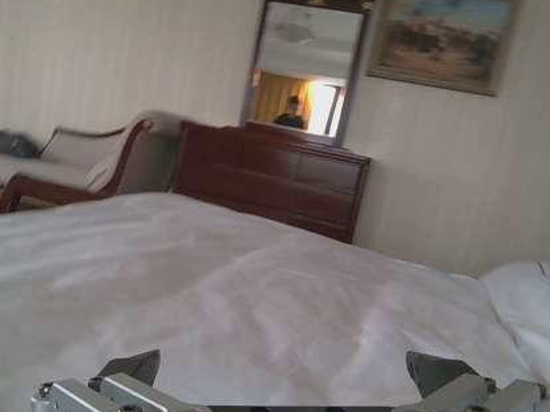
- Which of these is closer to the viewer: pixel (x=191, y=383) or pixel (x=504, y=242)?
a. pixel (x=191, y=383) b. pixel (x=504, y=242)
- a
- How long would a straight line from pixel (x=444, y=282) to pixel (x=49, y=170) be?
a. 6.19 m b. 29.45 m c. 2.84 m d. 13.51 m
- c
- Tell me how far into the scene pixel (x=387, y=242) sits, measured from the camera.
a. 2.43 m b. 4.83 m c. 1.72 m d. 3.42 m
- d
